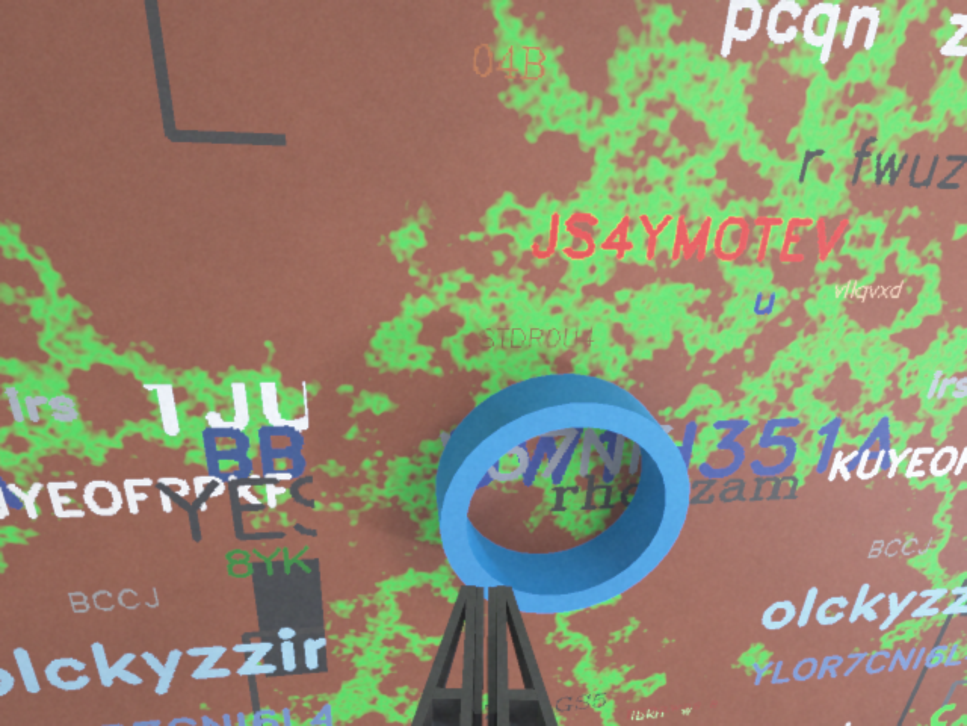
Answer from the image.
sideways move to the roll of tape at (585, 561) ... 1.6 inches to the right
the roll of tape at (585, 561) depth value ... 9.9 inches
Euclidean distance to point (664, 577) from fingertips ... 6.1 inches
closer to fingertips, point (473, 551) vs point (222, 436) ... point (473, 551)
